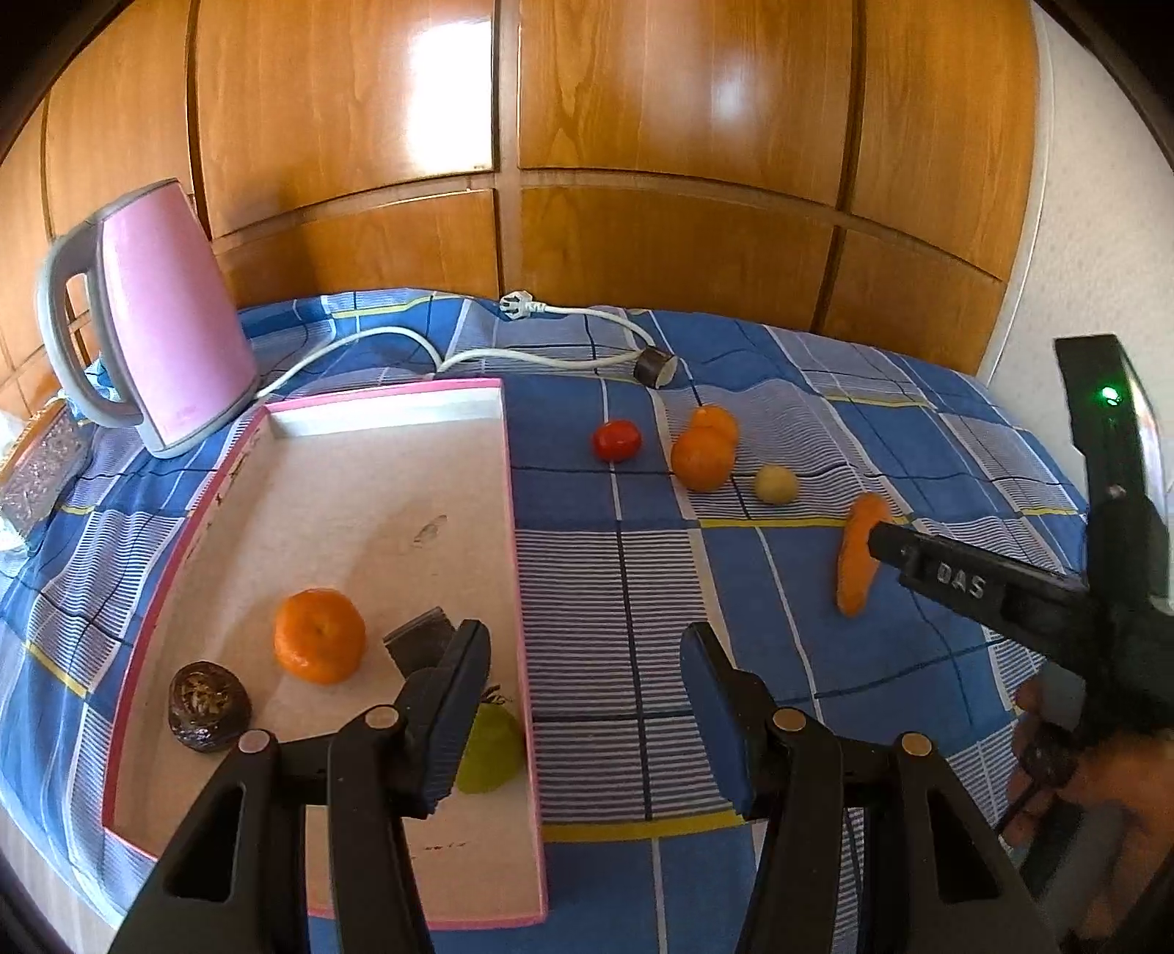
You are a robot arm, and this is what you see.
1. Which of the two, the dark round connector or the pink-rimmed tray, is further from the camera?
That would be the dark round connector.
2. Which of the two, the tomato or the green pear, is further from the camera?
That would be the tomato.
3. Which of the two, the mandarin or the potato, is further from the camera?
That would be the potato.
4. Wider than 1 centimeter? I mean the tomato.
Yep
